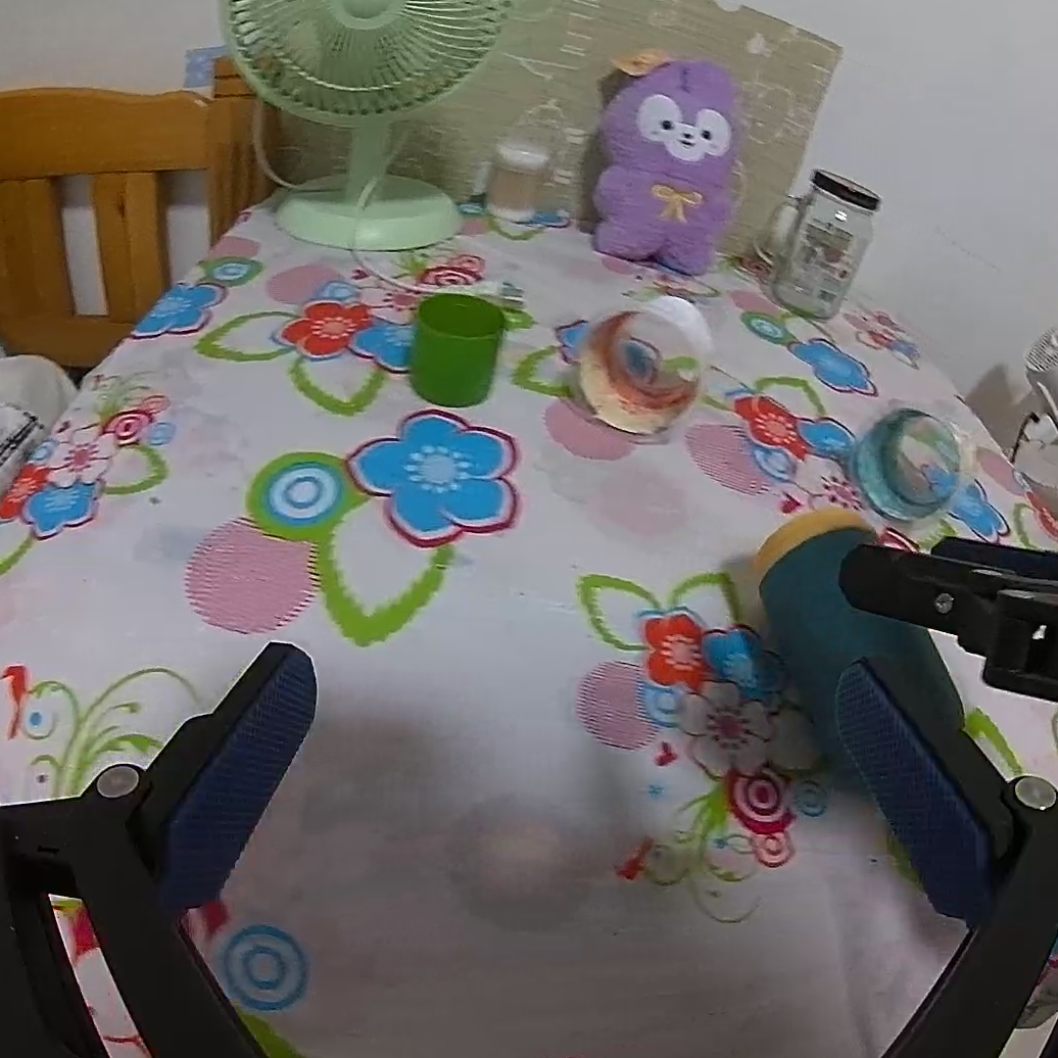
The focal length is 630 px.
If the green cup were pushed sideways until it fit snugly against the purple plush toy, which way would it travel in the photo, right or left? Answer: Right
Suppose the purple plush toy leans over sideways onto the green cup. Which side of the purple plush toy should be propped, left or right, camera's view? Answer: Left
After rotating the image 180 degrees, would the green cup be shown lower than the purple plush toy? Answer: No
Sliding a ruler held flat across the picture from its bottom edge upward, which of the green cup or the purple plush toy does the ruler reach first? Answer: The green cup
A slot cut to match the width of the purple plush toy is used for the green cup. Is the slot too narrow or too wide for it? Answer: Too wide
